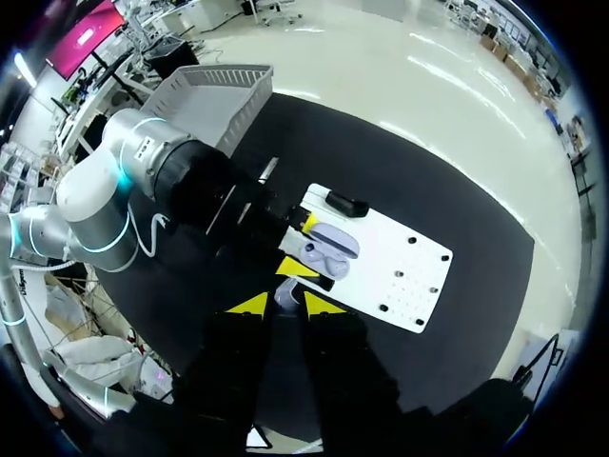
(1) The open case near x=327, y=253 and the spot at x=446, y=105: which one is nearer to the camera? Tell me briefly.
Solution: That would be the open case near x=327, y=253.
(2) Need depth of the spot at x=394, y=293 from the camera. Tell me briefly.
Solution: That's 28.2cm.
(3) Which object has the greater depth, the spot at x=313, y=69 or the spot at x=216, y=128? Tell me briefly.
Solution: The spot at x=313, y=69 is deeper.
(4) Depth estimate for the spot at x=250, y=328, please. Tell me briefly.
Solution: Close to 7.4cm.
(5) how far away is the spot at x=446, y=105 from the open case near x=327, y=253
Tell me briefly.
Solution: Close to 201.0cm.
(6) Which one is deeper in the image, the spot at x=305, y=193 or the spot at x=296, y=101? Tell me briefly.
Solution: The spot at x=296, y=101 is further.
(7) Report the point-to-point distance between the spot at x=313, y=69 and the spot at x=250, y=328. Tell me briefly.
Solution: About 196.3cm apart.
